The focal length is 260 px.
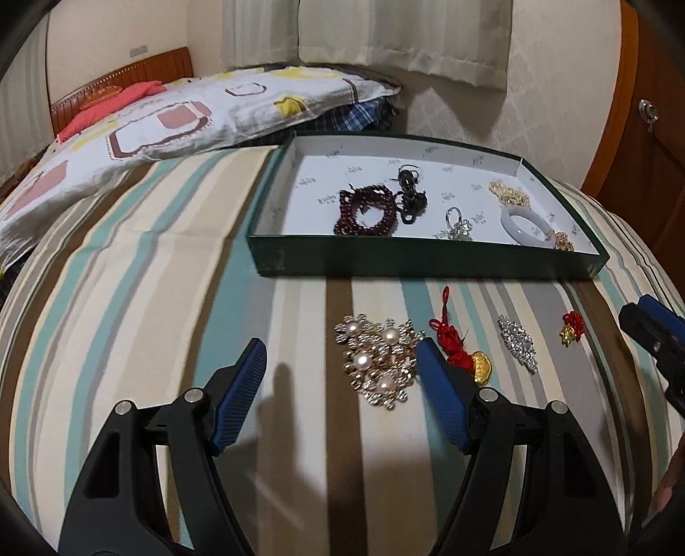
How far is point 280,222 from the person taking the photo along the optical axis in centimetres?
21.1

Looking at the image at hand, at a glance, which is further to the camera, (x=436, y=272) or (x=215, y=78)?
(x=215, y=78)

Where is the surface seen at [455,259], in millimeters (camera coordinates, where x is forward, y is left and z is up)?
(162, -74, 10)

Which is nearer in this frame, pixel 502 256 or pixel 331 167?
pixel 502 256

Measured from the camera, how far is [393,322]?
0.488 ft

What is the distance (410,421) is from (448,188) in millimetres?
243

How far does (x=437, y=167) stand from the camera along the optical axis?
301 mm

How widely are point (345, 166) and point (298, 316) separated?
20.4 centimetres

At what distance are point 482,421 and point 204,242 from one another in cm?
21.5

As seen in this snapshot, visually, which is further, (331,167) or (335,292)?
(331,167)

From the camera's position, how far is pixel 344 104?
66.7 cm

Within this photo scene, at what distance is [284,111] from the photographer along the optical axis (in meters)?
0.558

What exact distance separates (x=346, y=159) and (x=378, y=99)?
60.0 centimetres

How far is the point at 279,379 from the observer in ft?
0.414

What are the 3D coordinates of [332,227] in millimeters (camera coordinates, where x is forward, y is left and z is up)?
(209, 7, 39)

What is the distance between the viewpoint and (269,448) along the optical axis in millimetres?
101

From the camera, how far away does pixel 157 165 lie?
1.058ft

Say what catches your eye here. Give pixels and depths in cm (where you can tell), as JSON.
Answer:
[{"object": "pearl-and-gold cluster brooch", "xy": [379, 362], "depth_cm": 12.9}, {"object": "rhinestone clip", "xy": [518, 344], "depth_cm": 13.5}, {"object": "small red-and-gold charm", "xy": [572, 328]}, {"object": "striped bed cover", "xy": [171, 265], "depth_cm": 17.5}, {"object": "green box", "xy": [428, 257], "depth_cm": 16.0}]
